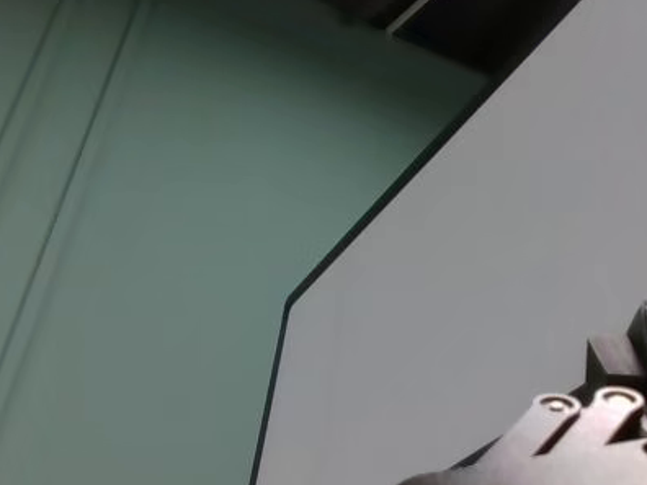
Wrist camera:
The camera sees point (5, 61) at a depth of 5.5 ft.
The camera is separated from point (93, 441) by 4.8 ft.
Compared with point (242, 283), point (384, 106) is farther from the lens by 1.5 ft.
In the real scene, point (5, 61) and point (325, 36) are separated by 2.4 ft, point to point.
